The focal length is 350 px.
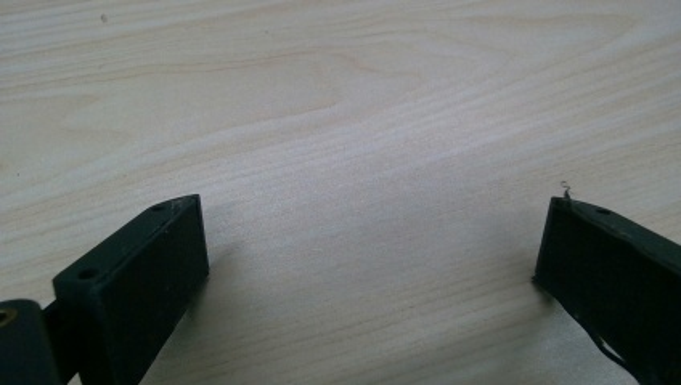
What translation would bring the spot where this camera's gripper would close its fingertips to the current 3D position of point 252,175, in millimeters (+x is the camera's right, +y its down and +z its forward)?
(-38, -13, 0)

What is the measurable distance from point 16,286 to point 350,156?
10.5 centimetres

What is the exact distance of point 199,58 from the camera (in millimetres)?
137

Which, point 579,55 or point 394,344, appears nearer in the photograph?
point 394,344

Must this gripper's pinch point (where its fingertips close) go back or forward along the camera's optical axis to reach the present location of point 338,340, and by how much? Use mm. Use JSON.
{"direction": "back", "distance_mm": 22}

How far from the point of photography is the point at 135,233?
0.224ft

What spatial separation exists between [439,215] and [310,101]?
0.061m

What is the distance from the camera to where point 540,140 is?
0.386ft

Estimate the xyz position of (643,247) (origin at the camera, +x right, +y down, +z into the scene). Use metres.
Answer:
(0.055, 0.010, 0.062)

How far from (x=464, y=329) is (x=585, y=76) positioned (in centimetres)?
10.7

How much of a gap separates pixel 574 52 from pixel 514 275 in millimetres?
98

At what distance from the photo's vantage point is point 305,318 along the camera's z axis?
0.308 ft

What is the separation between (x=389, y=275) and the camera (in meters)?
0.098

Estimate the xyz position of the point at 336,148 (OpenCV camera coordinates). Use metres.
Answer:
(-0.001, -0.015, 0.118)

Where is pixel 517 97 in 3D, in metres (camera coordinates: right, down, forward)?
(0.064, -0.035, 0.126)

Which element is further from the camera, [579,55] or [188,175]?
[579,55]

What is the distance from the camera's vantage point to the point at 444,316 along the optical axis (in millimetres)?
93

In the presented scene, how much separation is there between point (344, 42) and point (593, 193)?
104 mm

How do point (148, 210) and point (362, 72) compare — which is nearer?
point (148, 210)

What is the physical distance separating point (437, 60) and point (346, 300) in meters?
0.097

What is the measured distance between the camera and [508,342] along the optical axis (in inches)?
3.53

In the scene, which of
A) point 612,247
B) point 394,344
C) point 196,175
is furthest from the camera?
point 196,175

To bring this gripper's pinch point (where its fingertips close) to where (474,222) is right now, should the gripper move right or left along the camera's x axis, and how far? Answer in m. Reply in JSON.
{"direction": "right", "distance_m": 0.031}

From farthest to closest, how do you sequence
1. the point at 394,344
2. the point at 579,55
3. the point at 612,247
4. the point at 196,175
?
the point at 579,55 > the point at 196,175 > the point at 394,344 > the point at 612,247

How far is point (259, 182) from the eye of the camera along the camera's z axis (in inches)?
4.43

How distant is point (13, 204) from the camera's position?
111 millimetres

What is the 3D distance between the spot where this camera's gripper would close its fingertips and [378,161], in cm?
1.8
